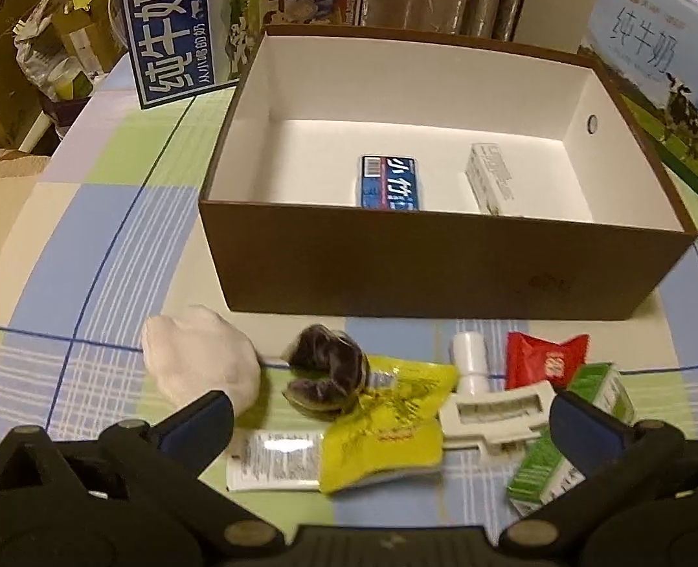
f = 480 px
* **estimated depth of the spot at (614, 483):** 0.067 m
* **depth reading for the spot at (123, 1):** 0.391 m
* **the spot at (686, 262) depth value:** 0.415 m
